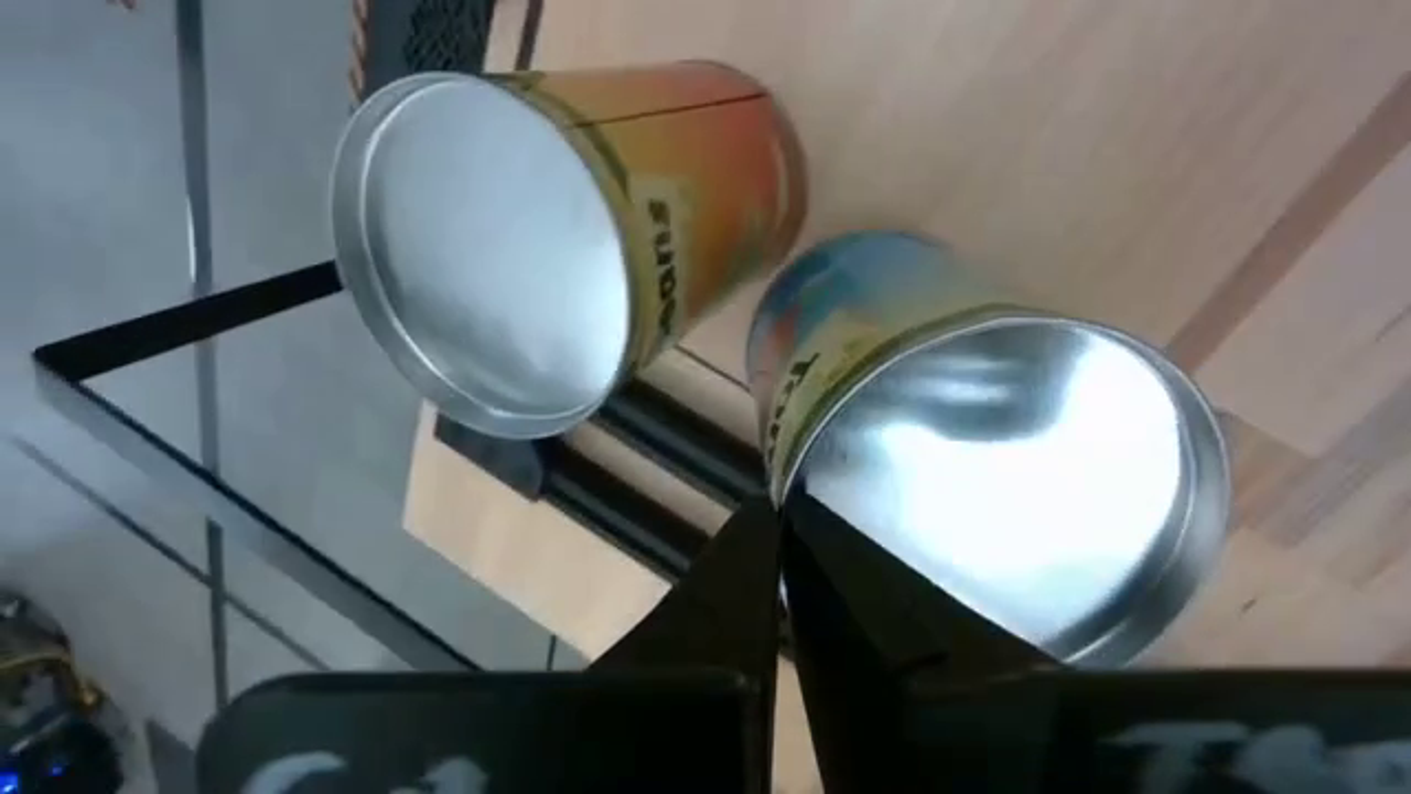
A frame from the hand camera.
The longest visible dimension of the tall can at pixel (561, 201) is 111mm.
As far as I can tell, the tall can at pixel (561, 201) is 118mm from the camera.
